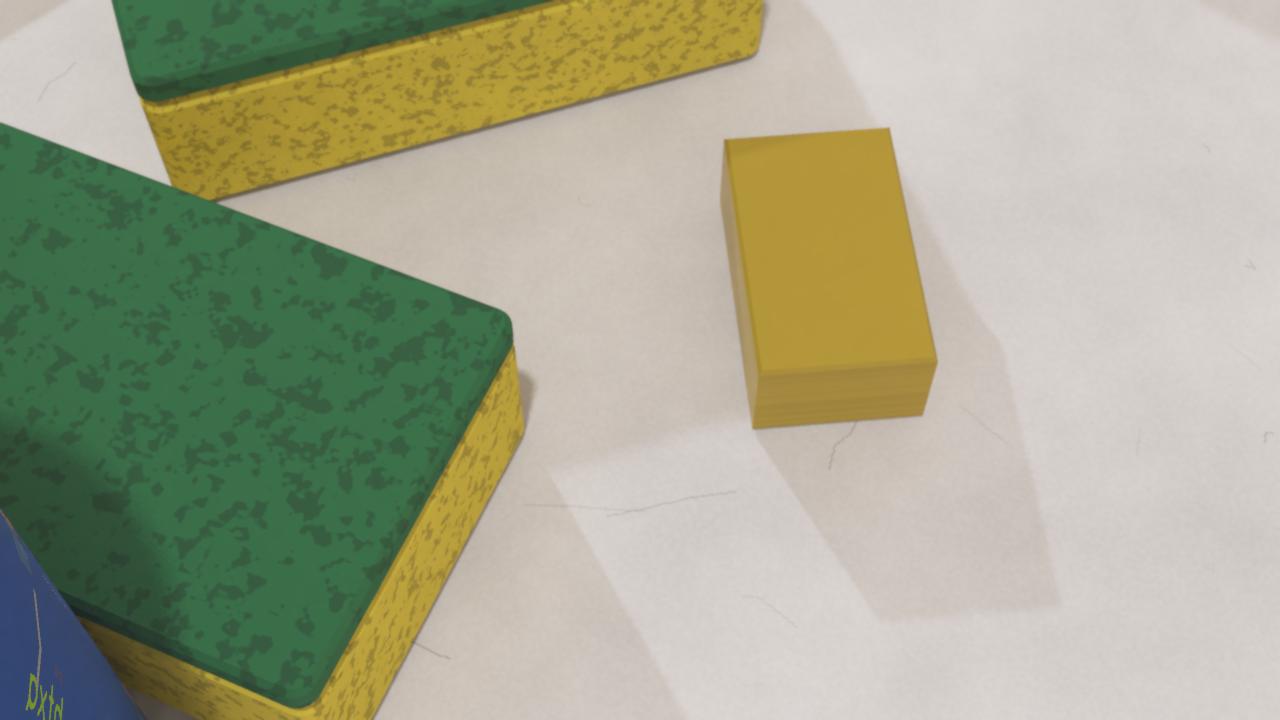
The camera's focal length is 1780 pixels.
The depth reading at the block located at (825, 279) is 29.5 centimeters.
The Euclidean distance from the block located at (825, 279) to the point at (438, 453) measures 7.5 centimeters.
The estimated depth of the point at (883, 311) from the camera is 29.2 centimeters.
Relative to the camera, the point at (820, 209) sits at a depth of 30.2 centimeters.
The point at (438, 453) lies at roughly 26.0 centimeters from the camera.
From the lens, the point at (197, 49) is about 29.8 centimeters away.
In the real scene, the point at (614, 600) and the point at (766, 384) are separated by 4.3 centimeters, point to point.
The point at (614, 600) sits 28.6 centimeters from the camera.
